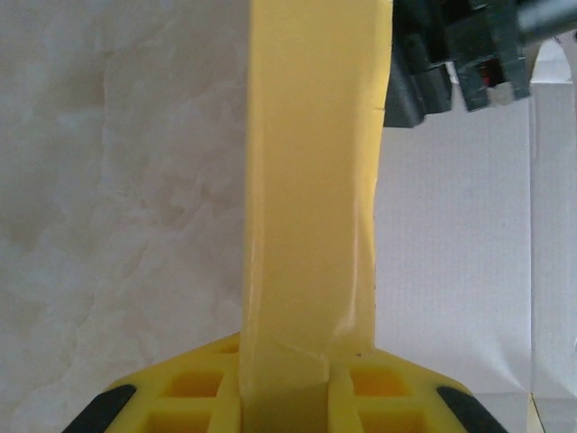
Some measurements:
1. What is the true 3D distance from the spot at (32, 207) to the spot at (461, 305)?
It's about 25.7 centimeters.
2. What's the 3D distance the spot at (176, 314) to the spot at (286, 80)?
My estimate is 17.2 centimeters.
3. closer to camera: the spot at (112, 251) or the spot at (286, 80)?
The spot at (286, 80) is closer.
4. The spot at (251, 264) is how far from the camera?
Its depth is about 6.3 centimeters.
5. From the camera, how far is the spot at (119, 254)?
19.9 centimeters or so.
